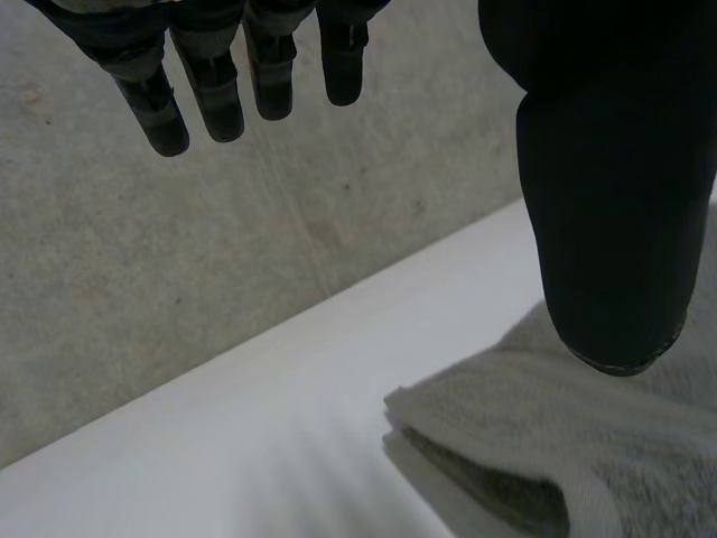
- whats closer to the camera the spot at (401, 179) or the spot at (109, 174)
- In this photo, of the spot at (401, 179) and the spot at (109, 174), the one closer to the camera is the spot at (109, 174).
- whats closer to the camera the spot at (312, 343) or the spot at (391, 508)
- In this photo, of the spot at (312, 343) and the spot at (391, 508), the one closer to the camera is the spot at (391, 508).
